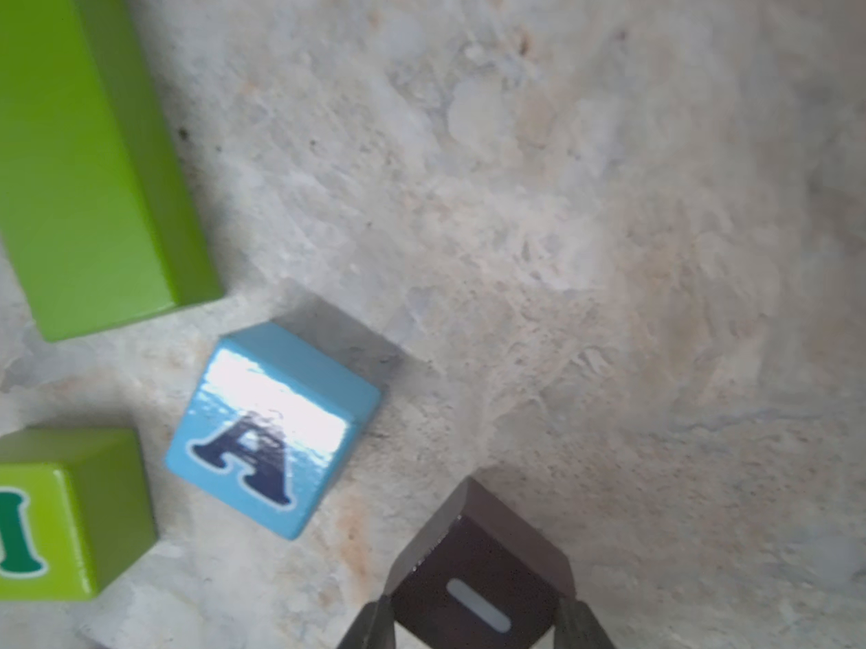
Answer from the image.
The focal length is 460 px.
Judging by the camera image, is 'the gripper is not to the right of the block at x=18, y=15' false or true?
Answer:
false
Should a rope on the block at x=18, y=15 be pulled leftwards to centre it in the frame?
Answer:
no
